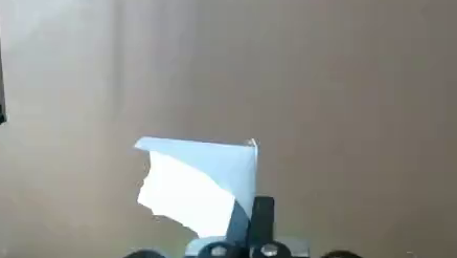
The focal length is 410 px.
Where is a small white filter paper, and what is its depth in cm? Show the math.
Pixel: (197, 178)
Edges: (194, 231), (197, 142)
Size in the image = √((197 - 194)² + (231 - 142)²) = 89 px
True size ≈ 4.2 cm
Depth = focal length · true size / size in the image = 410 · 4.2 / 89 = 19.3 cm
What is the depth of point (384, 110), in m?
0.460
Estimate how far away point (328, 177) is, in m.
0.508
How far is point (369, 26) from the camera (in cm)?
41.9
